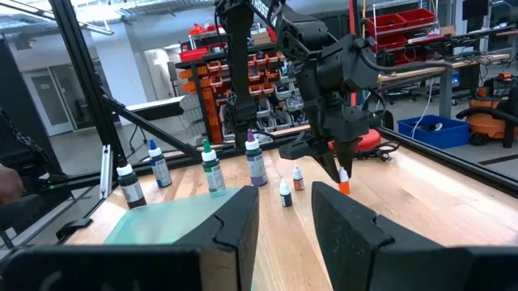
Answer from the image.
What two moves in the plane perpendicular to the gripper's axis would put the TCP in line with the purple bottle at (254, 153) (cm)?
left 2.4cm, then down 14.4cm
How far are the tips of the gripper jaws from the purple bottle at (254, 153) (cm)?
42.6cm
